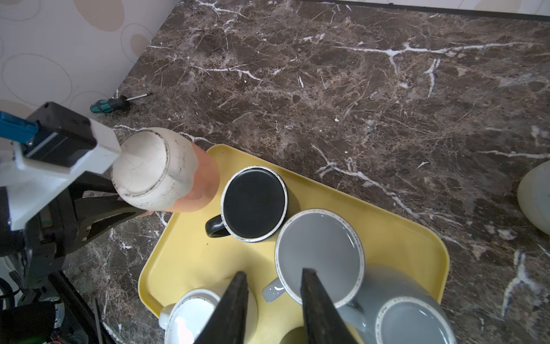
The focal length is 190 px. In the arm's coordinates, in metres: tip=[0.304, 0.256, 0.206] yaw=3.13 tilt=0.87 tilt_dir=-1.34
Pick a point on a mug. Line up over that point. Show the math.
Mug: at (255, 196)
Going straight down, the gripper lands at: (297, 266)
Offset right in the image ≈ -0.048 m
Offset up in the image ≈ 0.064 m
Image right, in the arm's axes = (cos(yaw), sin(yaw)) = (cos(3.13), sin(3.13)) = (-1.000, 0.012)
Image up, in the arm's axes = (-sin(yaw), cos(yaw)) = (-0.012, -1.000)
Move = offset right × image right + offset up × image up = -0.048 × (-1.000, 0.012) + 0.064 × (-0.012, -1.000) = (0.047, -0.065) m
New position = tip + move = (0.304, 0.256) + (0.047, -0.065) = (0.351, 0.191) m
Distance to move = √(0.047² + (-0.065)²) = 0.080 m
Lined up to begin with (within 0.02 m)? 0.080 ≥ 0.02, so no
